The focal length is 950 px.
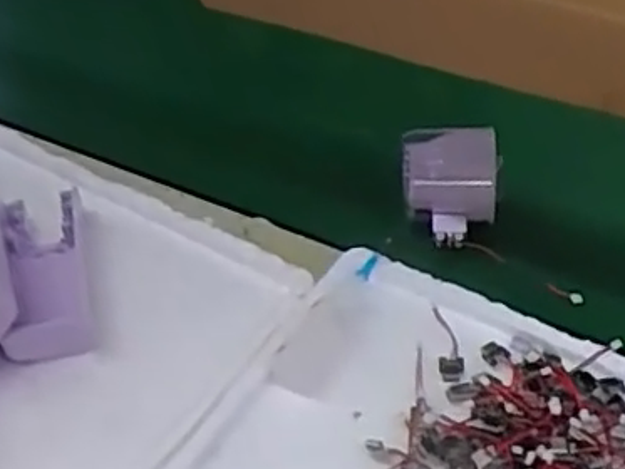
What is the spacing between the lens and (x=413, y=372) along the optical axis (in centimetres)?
47.3

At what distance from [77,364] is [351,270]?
0.151 meters

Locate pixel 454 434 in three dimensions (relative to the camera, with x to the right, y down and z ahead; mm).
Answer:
(66, 93, 438)

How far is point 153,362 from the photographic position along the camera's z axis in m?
0.502

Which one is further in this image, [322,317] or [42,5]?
[42,5]

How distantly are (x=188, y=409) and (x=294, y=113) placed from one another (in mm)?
273

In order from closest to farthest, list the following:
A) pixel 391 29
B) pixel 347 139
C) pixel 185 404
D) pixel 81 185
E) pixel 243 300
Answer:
pixel 391 29
pixel 185 404
pixel 243 300
pixel 81 185
pixel 347 139

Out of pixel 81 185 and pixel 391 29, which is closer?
pixel 391 29

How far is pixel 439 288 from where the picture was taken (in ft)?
1.658

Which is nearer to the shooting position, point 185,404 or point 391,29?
point 391,29

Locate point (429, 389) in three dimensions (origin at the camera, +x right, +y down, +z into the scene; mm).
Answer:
(58, 77, 467)

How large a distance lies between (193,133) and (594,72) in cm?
38.4

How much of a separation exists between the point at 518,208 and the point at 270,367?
0.195m

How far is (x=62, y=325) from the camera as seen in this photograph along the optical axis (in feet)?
1.653

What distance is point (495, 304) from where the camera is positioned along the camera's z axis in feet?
1.625

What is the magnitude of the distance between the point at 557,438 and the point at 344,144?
0.299m

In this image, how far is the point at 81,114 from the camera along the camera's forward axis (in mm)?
727

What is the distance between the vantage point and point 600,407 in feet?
1.447

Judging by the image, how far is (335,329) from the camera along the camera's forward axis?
0.487m

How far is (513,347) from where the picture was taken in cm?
48.1

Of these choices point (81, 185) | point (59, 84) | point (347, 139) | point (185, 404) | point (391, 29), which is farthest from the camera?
point (59, 84)

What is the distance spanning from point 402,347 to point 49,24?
1.498ft

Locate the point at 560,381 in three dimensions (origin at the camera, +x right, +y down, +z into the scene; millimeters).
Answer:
(121, 72, 455)
